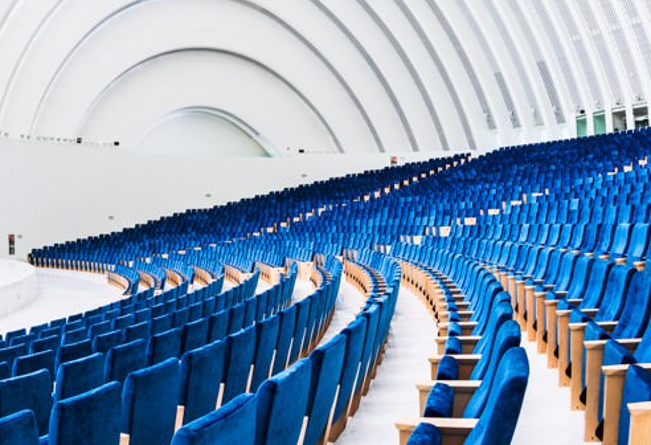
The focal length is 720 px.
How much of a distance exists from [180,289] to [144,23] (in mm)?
18964

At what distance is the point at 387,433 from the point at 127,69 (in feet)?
78.4

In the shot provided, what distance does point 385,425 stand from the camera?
3.28 metres

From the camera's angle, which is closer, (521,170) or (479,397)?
(479,397)

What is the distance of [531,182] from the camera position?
12.1m

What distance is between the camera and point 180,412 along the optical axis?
296cm

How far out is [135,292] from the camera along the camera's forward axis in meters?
10.3

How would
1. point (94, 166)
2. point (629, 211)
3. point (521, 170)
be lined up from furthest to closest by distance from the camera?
1. point (94, 166)
2. point (521, 170)
3. point (629, 211)

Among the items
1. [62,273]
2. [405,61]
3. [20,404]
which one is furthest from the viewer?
[405,61]

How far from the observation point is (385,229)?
12493 millimetres

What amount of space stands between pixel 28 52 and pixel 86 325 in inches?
755

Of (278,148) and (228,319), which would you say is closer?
(228,319)

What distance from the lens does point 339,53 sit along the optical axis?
2642 centimetres

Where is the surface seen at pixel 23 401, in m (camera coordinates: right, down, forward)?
(-1.25, 0.74, 3.06)

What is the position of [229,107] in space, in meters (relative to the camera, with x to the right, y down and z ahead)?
(-3.56, -4.29, 26.95)

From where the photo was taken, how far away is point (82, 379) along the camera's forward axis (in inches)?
123

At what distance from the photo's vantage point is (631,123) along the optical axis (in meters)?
19.7

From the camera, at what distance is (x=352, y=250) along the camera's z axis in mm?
11451

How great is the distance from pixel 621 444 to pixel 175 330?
2427 millimetres

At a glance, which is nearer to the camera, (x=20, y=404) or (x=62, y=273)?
(x=20, y=404)

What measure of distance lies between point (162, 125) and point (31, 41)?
6020mm

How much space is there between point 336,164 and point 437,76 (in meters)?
4.86

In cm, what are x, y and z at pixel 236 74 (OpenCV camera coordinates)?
(-331, -552, 2690)
